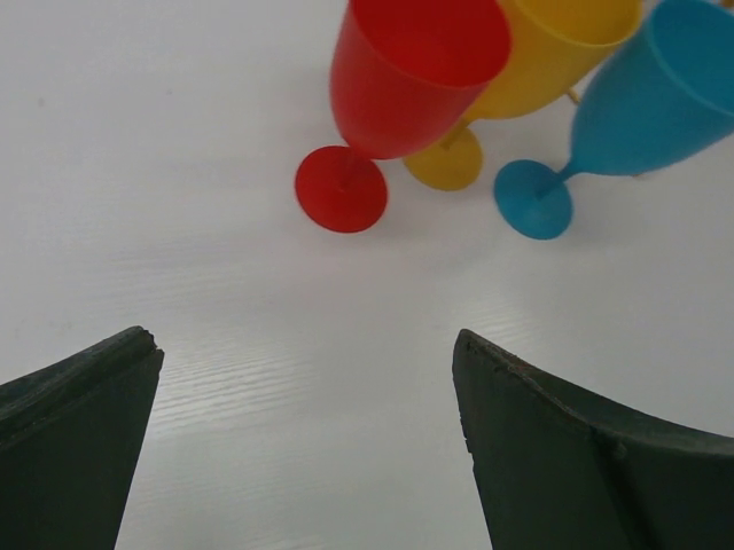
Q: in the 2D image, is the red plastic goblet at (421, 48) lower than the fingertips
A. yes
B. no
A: B
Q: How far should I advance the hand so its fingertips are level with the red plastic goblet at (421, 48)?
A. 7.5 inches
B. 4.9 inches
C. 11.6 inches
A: A
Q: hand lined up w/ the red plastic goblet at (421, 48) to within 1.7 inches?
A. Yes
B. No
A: B
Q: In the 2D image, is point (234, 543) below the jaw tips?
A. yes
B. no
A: A
